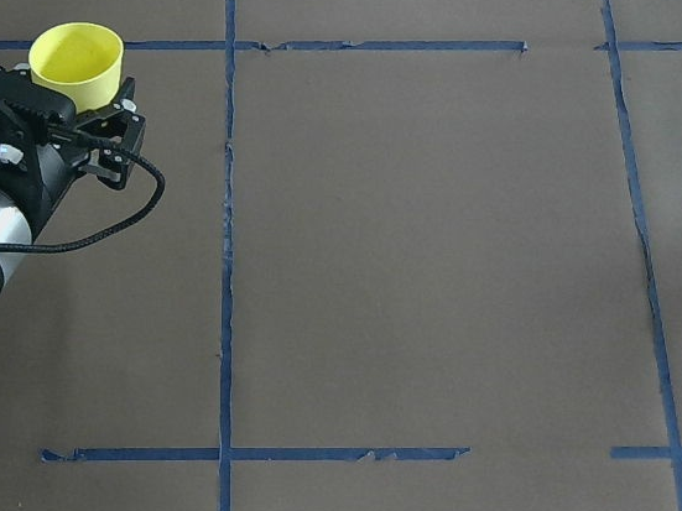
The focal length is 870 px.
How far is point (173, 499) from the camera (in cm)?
74.1
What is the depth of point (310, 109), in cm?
87.6
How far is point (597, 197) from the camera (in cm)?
84.5
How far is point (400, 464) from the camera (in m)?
0.757
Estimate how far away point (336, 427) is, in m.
0.763
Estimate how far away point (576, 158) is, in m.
0.856
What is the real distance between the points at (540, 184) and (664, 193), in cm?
11.9
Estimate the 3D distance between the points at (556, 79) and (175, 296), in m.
0.446
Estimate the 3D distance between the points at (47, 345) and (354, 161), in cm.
33.9
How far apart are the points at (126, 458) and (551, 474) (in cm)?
37.0
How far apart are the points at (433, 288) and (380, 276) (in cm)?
5.1
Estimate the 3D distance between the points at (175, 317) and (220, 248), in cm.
7.8
